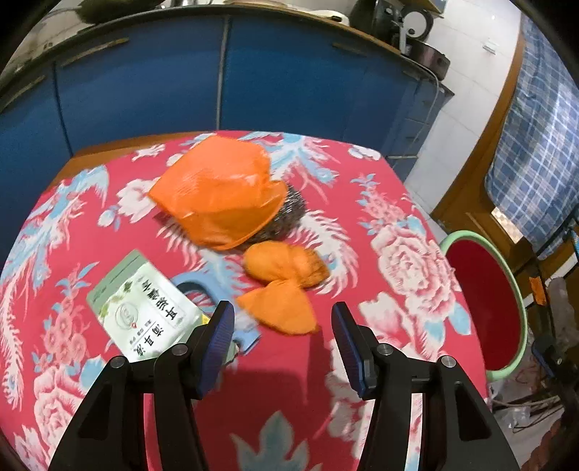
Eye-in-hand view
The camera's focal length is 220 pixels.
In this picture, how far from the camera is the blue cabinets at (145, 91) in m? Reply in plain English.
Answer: The range from the camera to the blue cabinets at (145, 91) is 0.316 metres.
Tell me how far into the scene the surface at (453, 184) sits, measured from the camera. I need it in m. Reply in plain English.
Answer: The distance from the camera to the surface at (453, 184) is 1.024 metres.
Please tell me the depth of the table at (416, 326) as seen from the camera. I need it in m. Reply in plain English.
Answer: The camera is separated from the table at (416, 326) by 0.161 metres.
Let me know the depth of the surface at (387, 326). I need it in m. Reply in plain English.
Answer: The surface at (387, 326) lies at roughly 0.159 metres from the camera.
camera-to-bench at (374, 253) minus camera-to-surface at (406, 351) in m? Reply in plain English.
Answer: How much farther the bench at (374, 253) is than the surface at (406, 351) from the camera: 0.056 metres.
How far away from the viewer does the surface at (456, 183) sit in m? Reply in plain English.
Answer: The camera is separated from the surface at (456, 183) by 0.999 metres.
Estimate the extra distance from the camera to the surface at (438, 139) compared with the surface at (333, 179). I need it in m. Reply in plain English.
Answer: Depth-wise, the surface at (438, 139) exceeds the surface at (333, 179) by 0.736 metres.
